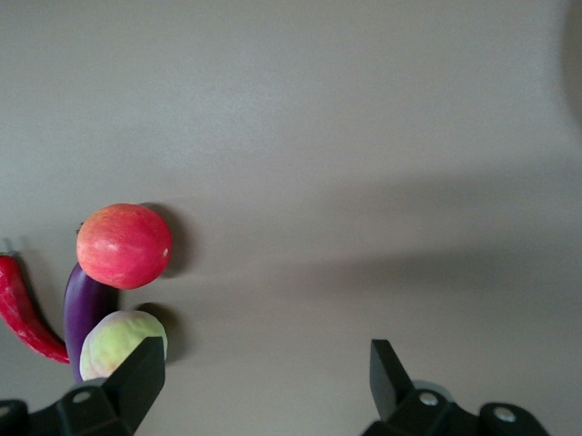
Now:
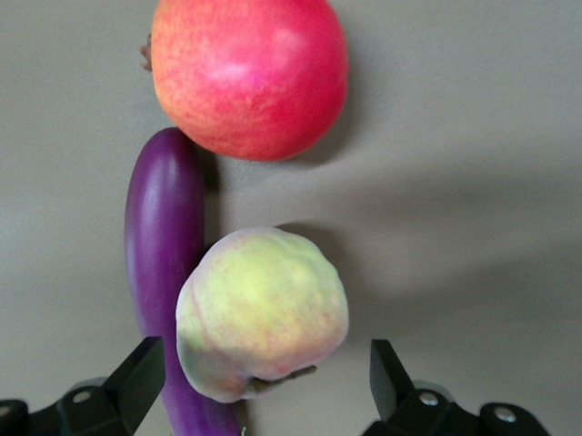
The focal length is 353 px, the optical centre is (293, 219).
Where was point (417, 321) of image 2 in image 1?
[211, 359]
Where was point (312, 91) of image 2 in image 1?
[140, 272]
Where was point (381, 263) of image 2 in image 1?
[194, 329]
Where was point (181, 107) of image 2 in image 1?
[85, 271]
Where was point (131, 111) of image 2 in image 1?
[74, 233]
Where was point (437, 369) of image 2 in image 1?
[220, 384]
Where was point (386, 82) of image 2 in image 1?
[199, 246]
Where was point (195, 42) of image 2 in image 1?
[90, 254]
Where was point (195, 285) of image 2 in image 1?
[89, 339]
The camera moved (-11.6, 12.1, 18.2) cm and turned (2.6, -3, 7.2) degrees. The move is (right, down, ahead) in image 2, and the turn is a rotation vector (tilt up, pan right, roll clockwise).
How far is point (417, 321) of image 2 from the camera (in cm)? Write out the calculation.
In image 1: (211, 359)
Lens distortion: small
With the camera's turn undone = (211, 359) rotated by (-2.6, 3, -7.2) degrees = (248, 385)
Parallax in x = 248 − 417 = -169 px
Pixels from centre = 248 − 293 = -45 px
Depth = (focal length × move right − pixels from centre × move ahead) ÷ parallax = (353 × (-11.6) − (-45) × 18.2) ÷ (-169) = (-4094.8 − (-819)) ÷ (-169) = -3275.8 ÷ (-169) = 19.4 cm
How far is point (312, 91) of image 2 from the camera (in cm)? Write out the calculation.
In image 1: (140, 272)
Lens distortion: small
With the camera's turn undone = (140, 272) rotated by (-2.6, 3, -7.2) degrees = (169, 305)
Parallax in y = 305 − 91 = 214 px
Pixels from centre = 305 − 219 = 86 px
Depth = (focal length × move down − pixels from centre × move ahead) ÷ parallax = (353 × 12.1 − 86 × 18.2) ÷ 214 = (4271.3 − 1565.2) ÷ 214 = 2706.1 ÷ 214 = 12.6 cm
